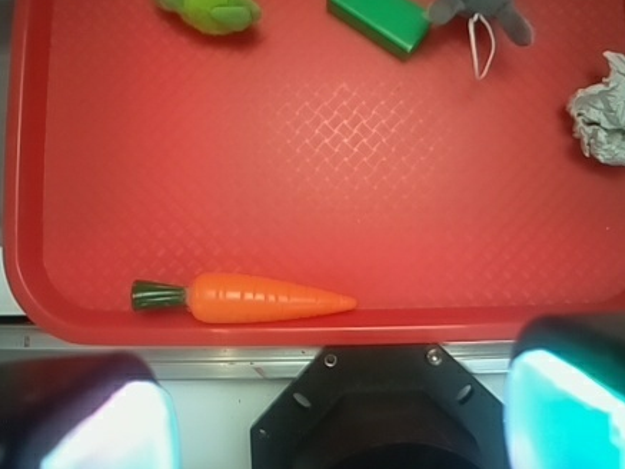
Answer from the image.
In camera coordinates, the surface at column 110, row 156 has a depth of 33.3 centimeters.
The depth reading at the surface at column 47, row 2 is 33.6 centimeters.
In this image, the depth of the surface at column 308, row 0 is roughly 32.7 centimeters.
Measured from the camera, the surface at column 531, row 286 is 31.2 centimeters away.
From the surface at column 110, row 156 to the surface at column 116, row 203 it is 3.4 centimeters.
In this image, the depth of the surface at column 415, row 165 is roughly 31.9 centimeters.
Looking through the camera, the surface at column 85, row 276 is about 33.2 centimeters away.
